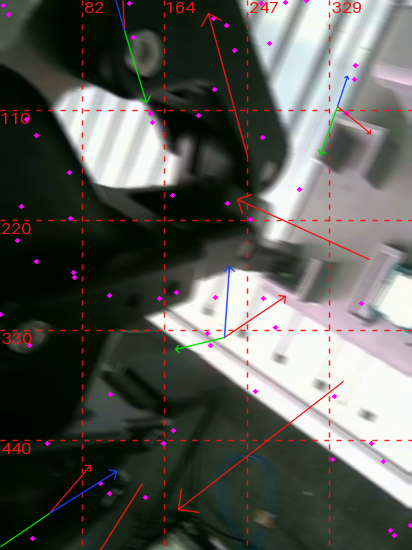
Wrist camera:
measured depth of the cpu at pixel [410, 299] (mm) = 285
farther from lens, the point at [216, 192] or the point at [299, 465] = point at [299, 465]
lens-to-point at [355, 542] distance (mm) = 1113
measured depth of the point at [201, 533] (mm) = 1220
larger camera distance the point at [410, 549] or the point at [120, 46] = point at [410, 549]
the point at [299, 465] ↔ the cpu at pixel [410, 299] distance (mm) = 1079
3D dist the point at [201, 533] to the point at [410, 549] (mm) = 557
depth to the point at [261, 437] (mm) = 1286
